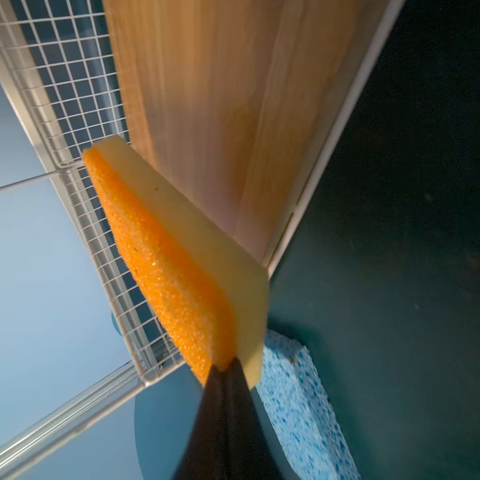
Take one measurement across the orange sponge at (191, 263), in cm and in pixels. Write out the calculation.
True span ≈ 12.8 cm
Edge pixels: (109, 137), (260, 368)
Span in the image = √((260 − 109)² + (368 − 137)²) = 276 px
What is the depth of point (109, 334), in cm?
63.9
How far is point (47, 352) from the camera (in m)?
0.55
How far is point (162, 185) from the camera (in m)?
0.11
